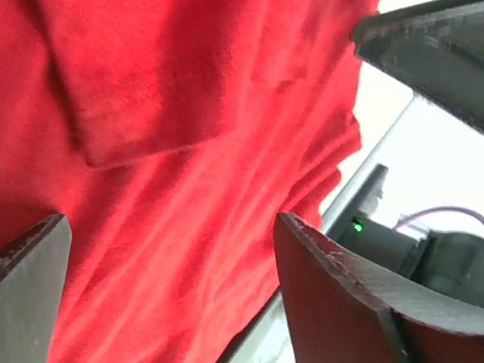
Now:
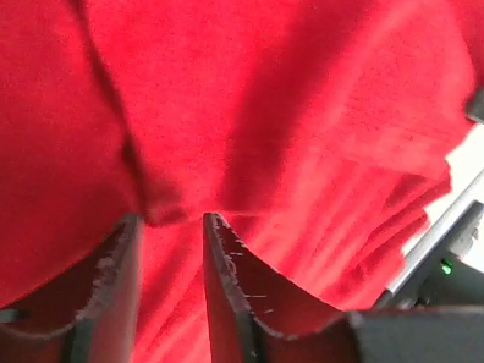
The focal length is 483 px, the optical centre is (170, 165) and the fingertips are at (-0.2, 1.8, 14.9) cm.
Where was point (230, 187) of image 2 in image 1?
[169, 121]
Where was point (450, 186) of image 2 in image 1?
[360, 143]
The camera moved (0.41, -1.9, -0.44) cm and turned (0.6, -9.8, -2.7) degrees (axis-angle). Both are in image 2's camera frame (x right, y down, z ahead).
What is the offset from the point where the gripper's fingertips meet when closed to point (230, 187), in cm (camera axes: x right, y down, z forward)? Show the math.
Same point in image 1: (169, 121)
Lens distortion: small
Corrected for the turn = (169, 121) rotated by (-0.6, 9.8, 2.7) degrees = (254, 127)
Shift in y = 127 − 187 = -60 px
Pixels from centre = 127 − 165 = -38 px
Depth = (focal length × move down − pixels from centre × move ahead) ÷ shift = (483 × (-1.9) − (-38) × (-0.44)) ÷ (-60) = (-917.7 − 16.72) ÷ (-60) = -934.42 ÷ (-60) = 15.6 cm
Right of the camera = (x − centre x) × depth ÷ focal length = (230 − 170) × 15.6 ÷ 483 = 1.9 cm
Down from the camera = (y − centre y) × depth ÷ focal length = (187 − 165) × 15.6 ÷ 483 = 0.7 cm
Offset = (right, down, depth) − fingertips = (1.9, 0.7, 15.6) − (-0.2, 1.8, 14.9) = (2.1, -1.1, 0.7) cm
Is that point where the fingertips would close? maybe
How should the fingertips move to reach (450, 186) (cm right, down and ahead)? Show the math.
Same point in image 1: (360, 143)
Lens distortion: small
Corrected for the turn = (360, 143) rotated by (-0.6, 9.8, 2.7) degrees = (464, 158)
Shift in y = 158 − 186 = -28 px
Pixels from centre = 158 − 165 = -7 px
Depth = (focal length × move down − pixels from centre × move ahead) ÷ shift = (483 × (-1.9) − (-7) × (-0.44)) ÷ (-28) = (-917.7 − 3.08) ÷ (-28) = -920.78 ÷ (-28) = 32.9 cm
Right of the camera ≈ 19.4 cm
Down from the camera ≈ 1.5 cm
Offset = (right, down, depth) − fingertips = (19.4, 1.5, 32.9) − (-0.2, 1.8, 14.9) = (19.6, -0.3, 18.0) cm
Is that point where the fingertips would close? no
